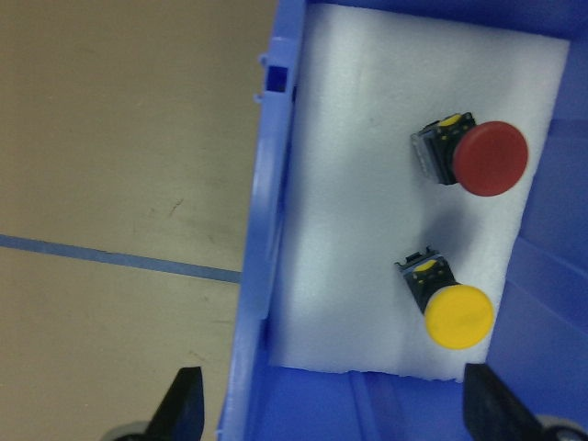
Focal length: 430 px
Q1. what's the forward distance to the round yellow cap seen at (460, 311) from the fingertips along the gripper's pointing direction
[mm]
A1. 74mm

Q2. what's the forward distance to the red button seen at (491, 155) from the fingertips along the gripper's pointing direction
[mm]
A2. 64mm

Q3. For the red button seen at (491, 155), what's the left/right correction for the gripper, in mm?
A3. Right: 85mm

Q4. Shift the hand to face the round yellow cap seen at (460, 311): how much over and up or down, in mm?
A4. Right: 77mm, then up: 0mm

